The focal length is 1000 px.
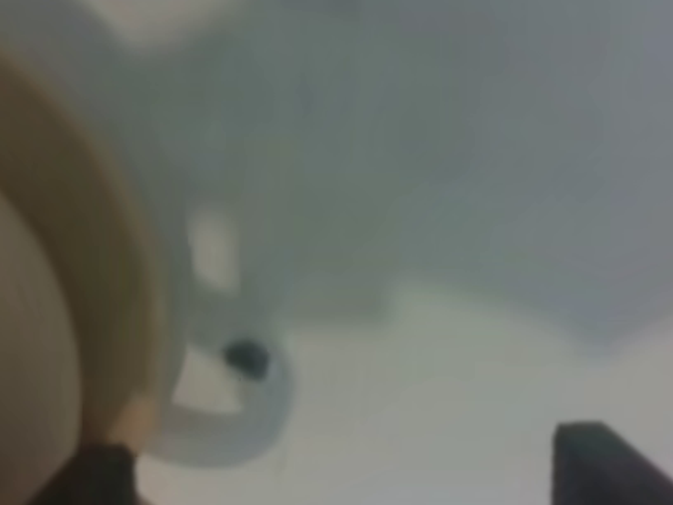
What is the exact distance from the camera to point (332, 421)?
0.586 feet

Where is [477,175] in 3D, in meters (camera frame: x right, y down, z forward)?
(0.024, -0.013, 0.169)

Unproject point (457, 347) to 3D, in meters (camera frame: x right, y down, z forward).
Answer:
(0.021, 0.017, 0.178)

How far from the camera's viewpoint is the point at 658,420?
7.28 inches

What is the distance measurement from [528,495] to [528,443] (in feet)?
0.03

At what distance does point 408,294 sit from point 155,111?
53mm

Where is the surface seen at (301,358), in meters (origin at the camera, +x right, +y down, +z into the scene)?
(-0.006, 0.018, 0.175)

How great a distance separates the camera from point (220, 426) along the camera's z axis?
178mm

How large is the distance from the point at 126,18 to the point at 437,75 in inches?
2.02

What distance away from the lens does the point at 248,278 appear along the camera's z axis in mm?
170

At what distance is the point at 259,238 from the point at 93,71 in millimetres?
38

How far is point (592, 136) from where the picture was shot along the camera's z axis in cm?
17.0

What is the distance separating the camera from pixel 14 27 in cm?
15.8

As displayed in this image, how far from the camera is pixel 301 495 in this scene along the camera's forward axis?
18.2 cm

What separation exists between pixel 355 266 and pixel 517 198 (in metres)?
0.03

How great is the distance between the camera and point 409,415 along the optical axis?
0.591 feet

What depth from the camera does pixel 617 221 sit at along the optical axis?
0.17 metres
